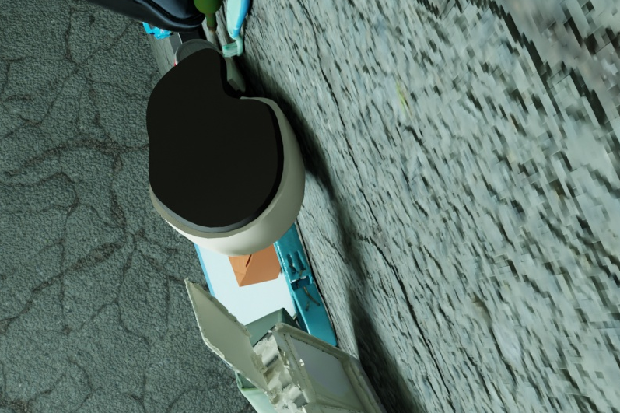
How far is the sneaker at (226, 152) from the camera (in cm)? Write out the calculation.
Edge pixels: (217, 51), (218, 253)
Actual size across the line of sight ≈ 16.2 cm
Size in the image = √((218 − 217)² + (253 − 51)²) = 202 px
Focal length ≈ 710 px
Distance = focal length × actual size / size in the image = 710 × 16.2 / 202 = 56.9 cm
